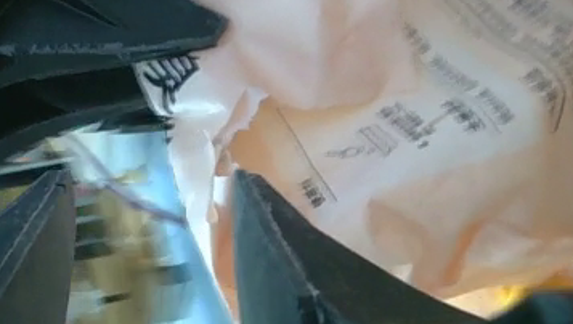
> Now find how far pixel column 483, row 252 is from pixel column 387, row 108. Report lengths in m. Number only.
0.050
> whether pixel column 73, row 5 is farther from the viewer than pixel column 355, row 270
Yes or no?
yes
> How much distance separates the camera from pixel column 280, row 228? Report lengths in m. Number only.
0.110
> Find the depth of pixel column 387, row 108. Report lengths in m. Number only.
0.222
